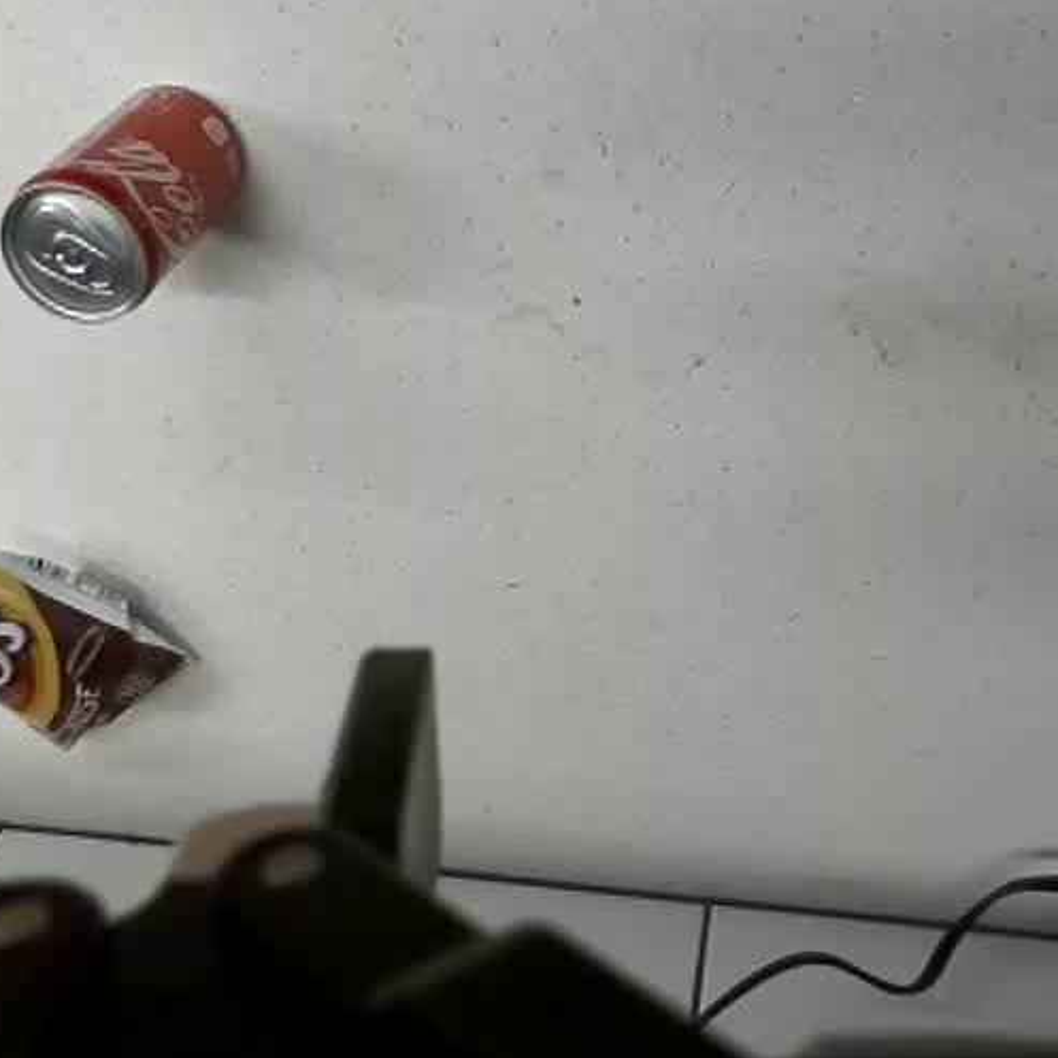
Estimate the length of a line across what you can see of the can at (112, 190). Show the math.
Actual size ~ 5.2 cm
Opposite edges: (69, 147), (179, 257)
Apparent size = sqrt((179 - 69)**2 + (257 - 147)**2) = 156 px
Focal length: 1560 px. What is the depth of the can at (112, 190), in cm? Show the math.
Distance = focal length * actual size / apparent size = 1560 * 5.2 / 156 = 52.0 cm
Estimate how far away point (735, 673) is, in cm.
73.0
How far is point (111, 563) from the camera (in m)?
0.766
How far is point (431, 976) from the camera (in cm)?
9.7
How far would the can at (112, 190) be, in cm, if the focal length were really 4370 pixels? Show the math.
Distance = focal length * actual size / apparent size = 4370 * 5.2 / 156 = 145.7 cm
